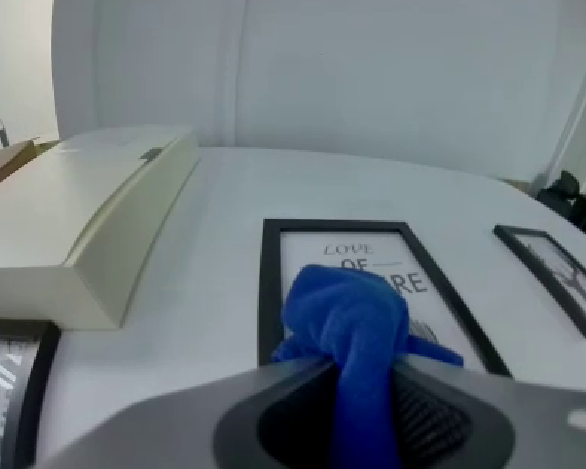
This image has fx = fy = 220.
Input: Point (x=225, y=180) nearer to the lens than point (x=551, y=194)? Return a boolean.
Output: true
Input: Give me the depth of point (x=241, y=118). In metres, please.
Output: about 0.453m
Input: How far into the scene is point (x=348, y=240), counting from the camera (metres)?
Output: about 0.205m
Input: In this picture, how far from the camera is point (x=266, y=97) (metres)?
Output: about 0.438m
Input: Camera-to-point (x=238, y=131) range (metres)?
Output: about 0.468m
